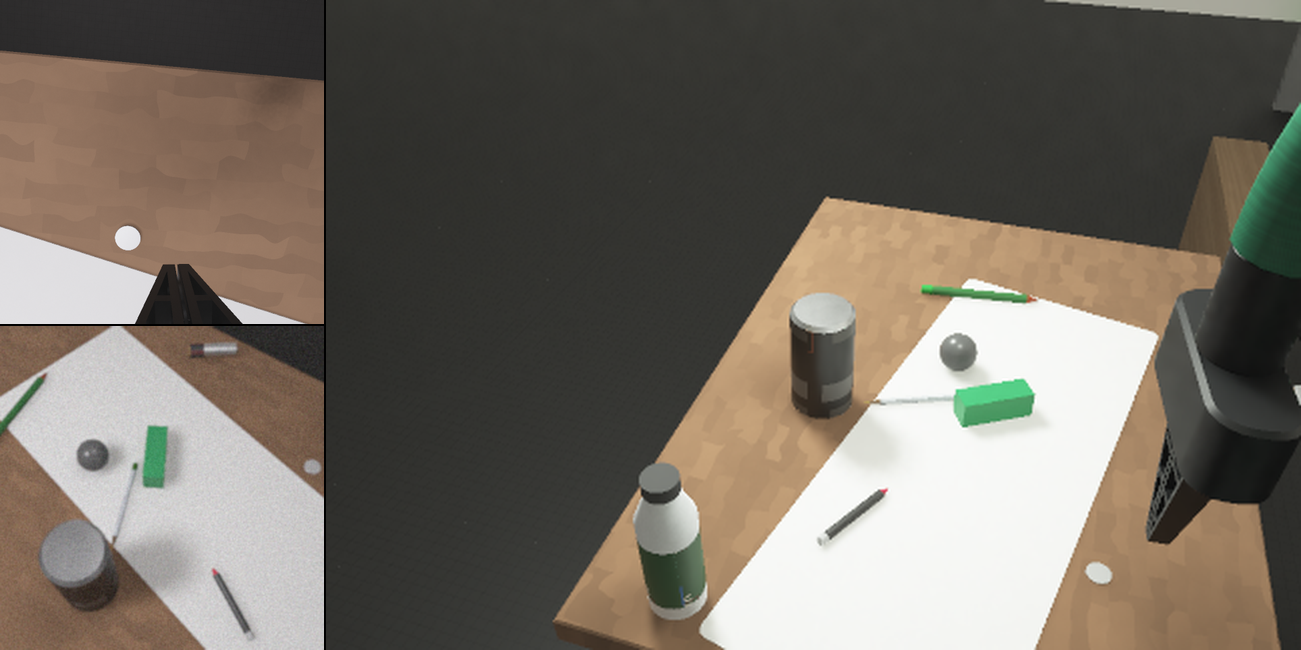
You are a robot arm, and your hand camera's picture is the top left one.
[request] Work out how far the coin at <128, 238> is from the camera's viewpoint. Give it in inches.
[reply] 8.6 in
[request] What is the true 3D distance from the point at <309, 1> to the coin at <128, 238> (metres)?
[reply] 1.064 m
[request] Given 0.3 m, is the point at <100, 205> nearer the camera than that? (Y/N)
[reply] Y
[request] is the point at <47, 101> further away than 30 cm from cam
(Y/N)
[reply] N
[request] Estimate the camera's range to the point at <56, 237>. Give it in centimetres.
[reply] 21.8 cm
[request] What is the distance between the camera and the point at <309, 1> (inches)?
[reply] 36.1 in
